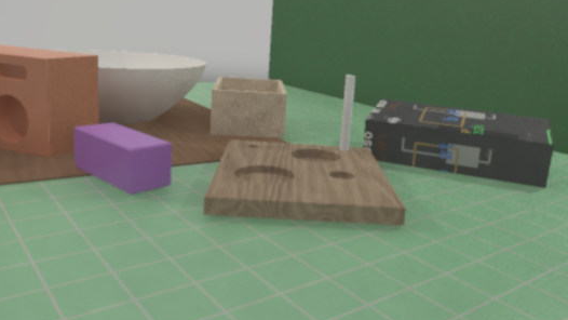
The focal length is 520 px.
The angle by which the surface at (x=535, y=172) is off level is 82°.
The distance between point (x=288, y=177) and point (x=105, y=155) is 13 centimeters.
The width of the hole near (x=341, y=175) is 2 centimeters.
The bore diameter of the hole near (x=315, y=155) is 4 centimeters.
